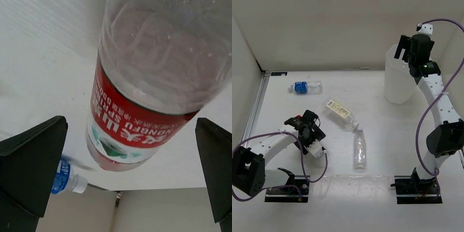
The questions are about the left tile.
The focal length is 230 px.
**How far ahead along the tool axis is the blue-labelled bottle at (65, 178) from the TCP? A rough figure will do. Answer in a sentence.**
In the pointing direction, the distance still to close between the jaws and the blue-labelled bottle at (65, 178) is 68mm.

**Are my finger tips less than 29mm off from the red-labelled bottle at (148, 106)?**
no

**Lateral offset direction of the blue-labelled bottle at (65, 178) relative to the TCP: left or right? Answer in a sentence.**
With the gripper as reference, the blue-labelled bottle at (65, 178) sits to the left.

